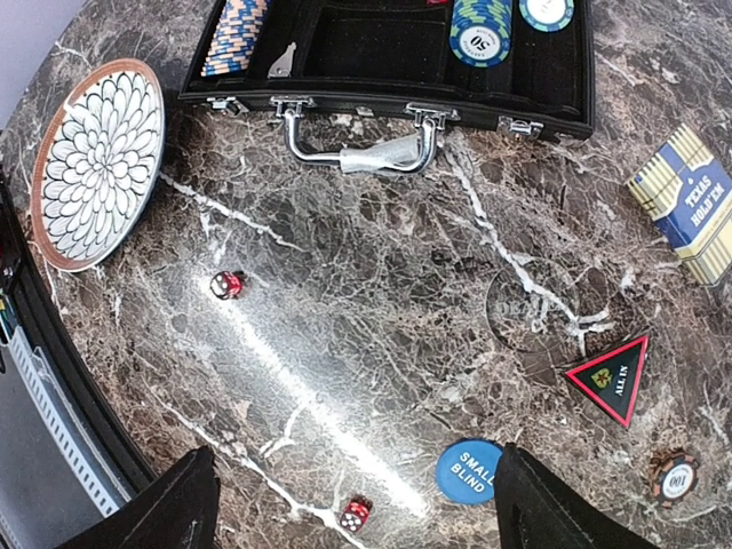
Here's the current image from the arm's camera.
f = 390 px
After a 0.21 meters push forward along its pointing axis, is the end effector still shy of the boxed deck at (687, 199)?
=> no
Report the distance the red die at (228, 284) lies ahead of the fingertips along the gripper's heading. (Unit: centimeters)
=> Roughly 17.5 centimeters ahead of the tips.
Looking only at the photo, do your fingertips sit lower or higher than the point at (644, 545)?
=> In the photo, the fingertips appear higher than the point at (644, 545).
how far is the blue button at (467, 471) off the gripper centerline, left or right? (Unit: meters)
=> 0.072 meters right.
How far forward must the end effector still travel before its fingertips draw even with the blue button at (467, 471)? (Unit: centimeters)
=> Something like 8.8 centimeters.
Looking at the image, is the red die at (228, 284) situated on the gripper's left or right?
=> For the red die at (228, 284), it's left.
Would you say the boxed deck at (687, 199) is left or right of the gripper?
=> right
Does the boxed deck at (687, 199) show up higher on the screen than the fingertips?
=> Yes.
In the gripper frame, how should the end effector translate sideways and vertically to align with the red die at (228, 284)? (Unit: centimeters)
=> Move the gripper 9.0 centimeters left and 3.3 centimeters down.
